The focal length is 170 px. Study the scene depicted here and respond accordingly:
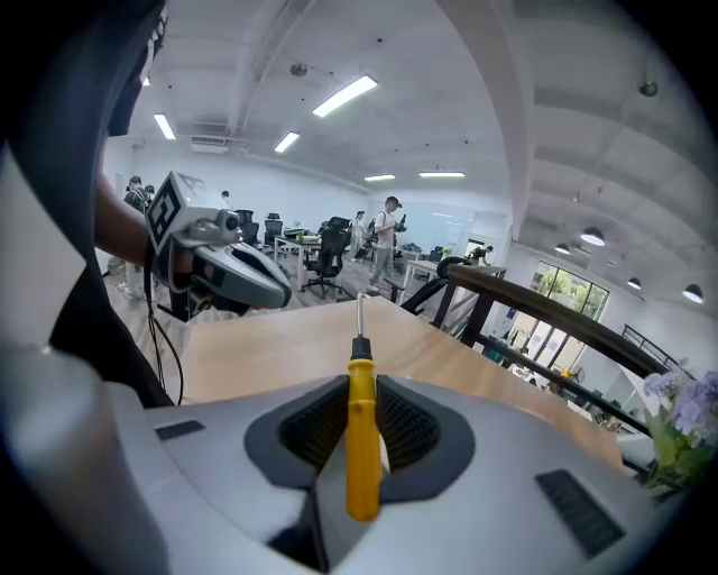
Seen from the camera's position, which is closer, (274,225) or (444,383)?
(444,383)

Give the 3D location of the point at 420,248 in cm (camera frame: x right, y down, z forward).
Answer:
(180.7, -133.5, 505.4)

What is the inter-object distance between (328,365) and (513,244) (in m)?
6.612

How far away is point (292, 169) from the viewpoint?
14.033 feet

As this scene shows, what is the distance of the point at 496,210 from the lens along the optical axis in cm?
359.9

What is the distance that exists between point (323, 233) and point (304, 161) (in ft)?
13.374

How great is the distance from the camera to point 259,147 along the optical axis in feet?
10.804

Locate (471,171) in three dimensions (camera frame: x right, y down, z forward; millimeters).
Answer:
(2859, -3145, 3417)

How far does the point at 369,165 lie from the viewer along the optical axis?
4.887 m

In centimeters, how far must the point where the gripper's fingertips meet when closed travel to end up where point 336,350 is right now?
36.8

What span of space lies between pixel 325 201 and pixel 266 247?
102.28 inches

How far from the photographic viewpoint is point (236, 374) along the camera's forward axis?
299 mm

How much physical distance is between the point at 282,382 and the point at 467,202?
559.8 centimetres

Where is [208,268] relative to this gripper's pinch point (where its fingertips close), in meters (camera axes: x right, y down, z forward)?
(-0.144, -0.075, 0.024)

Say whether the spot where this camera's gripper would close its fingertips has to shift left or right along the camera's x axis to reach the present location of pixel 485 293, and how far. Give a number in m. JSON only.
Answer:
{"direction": "right", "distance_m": 0.471}

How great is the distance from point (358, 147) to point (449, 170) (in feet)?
8.338

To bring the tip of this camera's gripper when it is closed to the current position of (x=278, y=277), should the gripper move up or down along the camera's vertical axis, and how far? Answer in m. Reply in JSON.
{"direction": "up", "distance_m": 0.068}

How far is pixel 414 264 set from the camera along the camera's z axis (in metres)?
2.415

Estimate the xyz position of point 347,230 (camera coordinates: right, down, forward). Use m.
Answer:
(-0.224, -0.895, 2.408)

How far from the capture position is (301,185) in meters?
4.636

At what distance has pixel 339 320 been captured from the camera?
59.9 cm

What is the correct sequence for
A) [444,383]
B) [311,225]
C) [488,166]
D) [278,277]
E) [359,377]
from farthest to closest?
1. [311,225]
2. [488,166]
3. [444,383]
4. [278,277]
5. [359,377]

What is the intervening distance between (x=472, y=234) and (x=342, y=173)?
4.650 m

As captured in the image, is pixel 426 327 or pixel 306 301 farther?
pixel 306 301

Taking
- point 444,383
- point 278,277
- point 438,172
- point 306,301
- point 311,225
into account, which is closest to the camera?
point 278,277

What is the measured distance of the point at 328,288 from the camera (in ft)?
9.892

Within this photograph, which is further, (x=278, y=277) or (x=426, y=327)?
(x=426, y=327)
